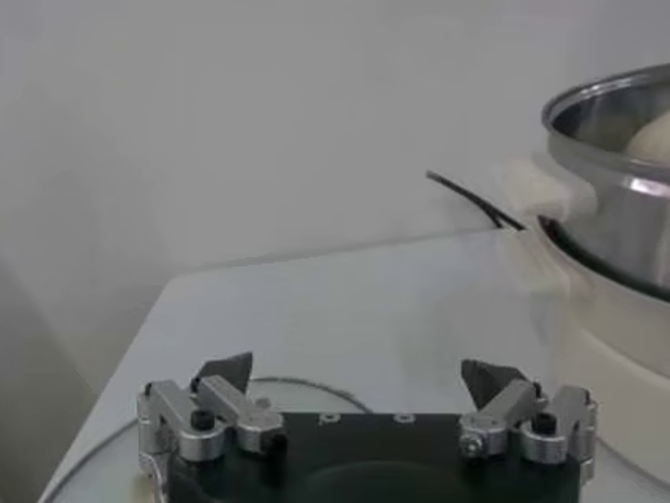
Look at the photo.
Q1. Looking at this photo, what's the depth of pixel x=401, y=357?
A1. 0.497 m

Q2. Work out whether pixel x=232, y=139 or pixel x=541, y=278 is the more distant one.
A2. pixel x=232, y=139

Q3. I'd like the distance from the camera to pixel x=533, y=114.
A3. 0.632 m

